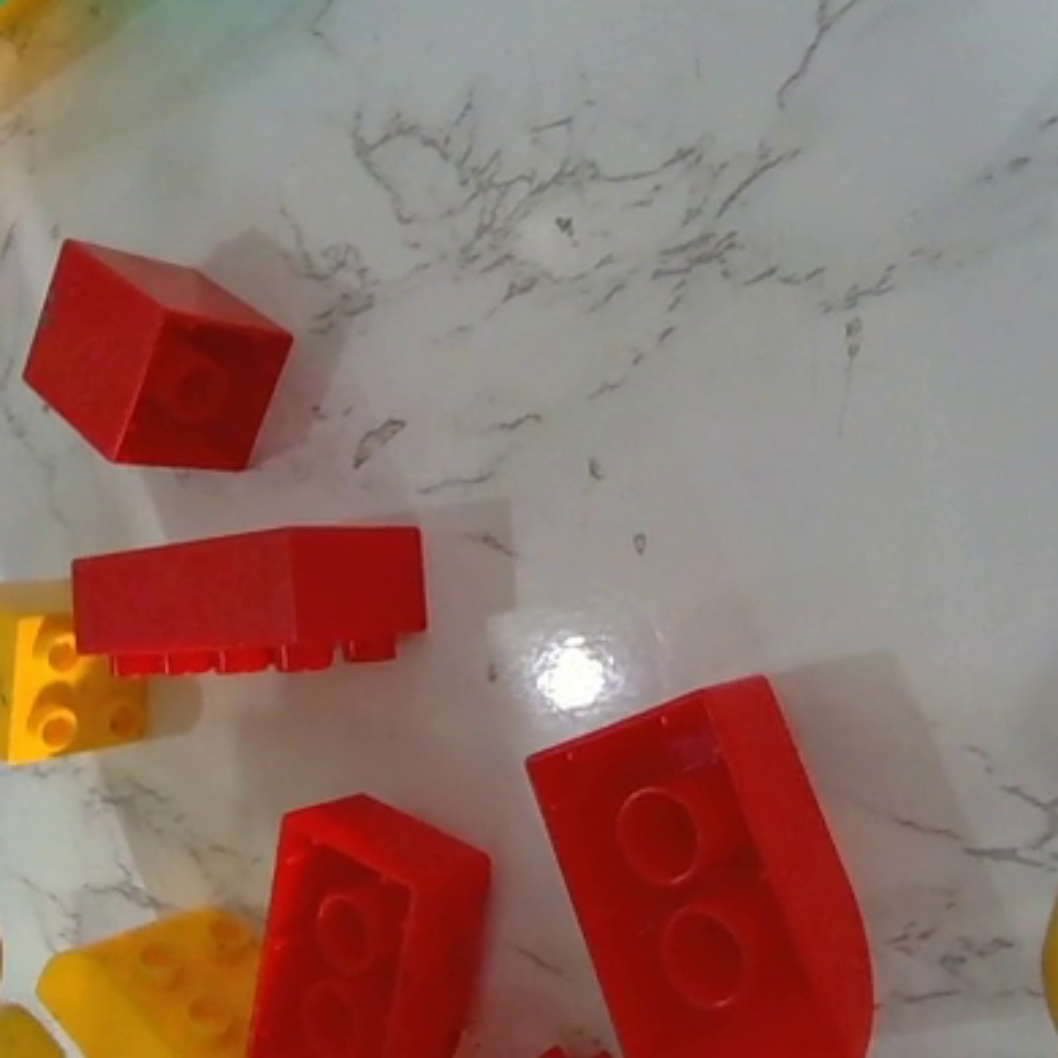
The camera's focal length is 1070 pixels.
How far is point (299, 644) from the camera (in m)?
0.170
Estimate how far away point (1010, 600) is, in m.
0.136
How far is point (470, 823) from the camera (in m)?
0.187
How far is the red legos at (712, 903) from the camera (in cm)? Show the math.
Physical span ≈ 3.6 cm
Endpoints: (587, 946), (841, 860)
Span in the image = √((841 - 587)² + (946 - 860)²) = 268 px
Distance from the camera = focal length · physical span / span in the image = 1070 · 3.6 / 268 = 14.4 cm
